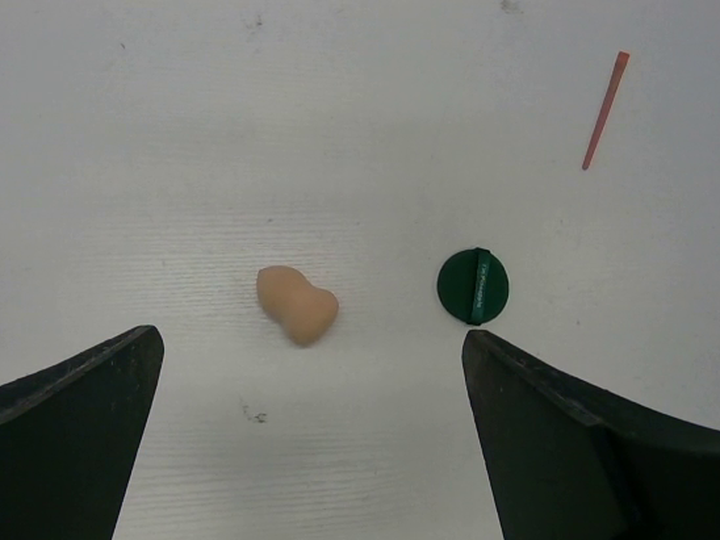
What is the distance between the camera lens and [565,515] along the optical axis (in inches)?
3.45

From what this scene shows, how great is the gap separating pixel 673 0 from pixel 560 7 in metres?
0.099

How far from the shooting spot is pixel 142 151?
1.099ft

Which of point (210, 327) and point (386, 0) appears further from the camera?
point (386, 0)

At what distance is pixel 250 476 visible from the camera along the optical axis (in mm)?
318

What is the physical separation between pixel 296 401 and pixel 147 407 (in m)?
0.199

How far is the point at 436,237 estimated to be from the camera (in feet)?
1.191

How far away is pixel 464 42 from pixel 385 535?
352 mm

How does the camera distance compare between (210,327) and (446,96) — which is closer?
(210,327)

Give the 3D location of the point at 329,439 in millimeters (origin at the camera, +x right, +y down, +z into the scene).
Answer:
(-20, 110, 330)

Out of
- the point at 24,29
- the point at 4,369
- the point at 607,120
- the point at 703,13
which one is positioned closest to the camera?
the point at 4,369

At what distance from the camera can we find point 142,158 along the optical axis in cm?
33.4

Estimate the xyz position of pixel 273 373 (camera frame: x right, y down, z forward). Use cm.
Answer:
(-5.6, 6.7, 32.9)

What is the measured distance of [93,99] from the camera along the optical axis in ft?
1.096

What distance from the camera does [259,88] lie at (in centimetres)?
35.6

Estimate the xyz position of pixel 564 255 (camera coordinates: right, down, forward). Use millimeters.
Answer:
(147, -10, 378)

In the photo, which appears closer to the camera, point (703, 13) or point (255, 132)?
point (255, 132)

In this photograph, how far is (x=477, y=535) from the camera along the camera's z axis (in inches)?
13.31

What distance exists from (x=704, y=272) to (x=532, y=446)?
1.224 feet

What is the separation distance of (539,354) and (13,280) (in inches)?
13.83

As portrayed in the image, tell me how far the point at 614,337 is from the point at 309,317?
0.736 ft

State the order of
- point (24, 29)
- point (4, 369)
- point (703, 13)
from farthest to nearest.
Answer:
point (703, 13) > point (24, 29) > point (4, 369)

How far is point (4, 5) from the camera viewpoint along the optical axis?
0.333 metres
